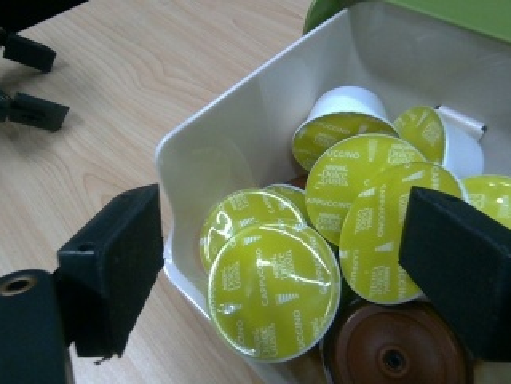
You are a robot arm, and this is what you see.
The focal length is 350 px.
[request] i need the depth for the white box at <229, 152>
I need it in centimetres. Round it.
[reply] 16 cm
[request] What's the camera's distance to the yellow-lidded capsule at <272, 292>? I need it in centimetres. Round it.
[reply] 13 cm
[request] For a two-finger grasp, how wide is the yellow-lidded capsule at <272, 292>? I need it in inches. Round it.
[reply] 2 in
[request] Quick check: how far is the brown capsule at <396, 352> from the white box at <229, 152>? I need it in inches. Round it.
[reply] 4 in
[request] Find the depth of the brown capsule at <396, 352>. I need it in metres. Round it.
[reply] 0.11 m
